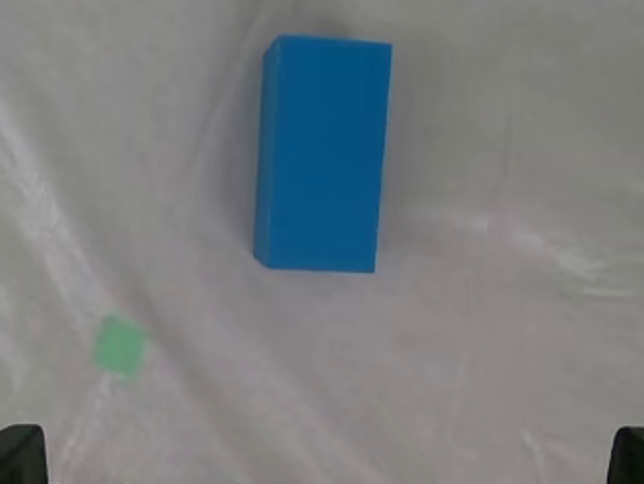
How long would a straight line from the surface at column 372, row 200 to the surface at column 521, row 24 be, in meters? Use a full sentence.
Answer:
The distance from the surface at column 372, row 200 to the surface at column 521, row 24 is 0.103 m.
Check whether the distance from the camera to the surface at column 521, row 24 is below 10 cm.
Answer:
no
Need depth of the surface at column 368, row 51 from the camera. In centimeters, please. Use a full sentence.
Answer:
The surface at column 368, row 51 is at a depth of 26.5 cm.
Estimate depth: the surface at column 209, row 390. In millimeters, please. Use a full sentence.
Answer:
The surface at column 209, row 390 lies at roughly 302 mm from the camera.
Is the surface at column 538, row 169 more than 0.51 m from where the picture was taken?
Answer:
no
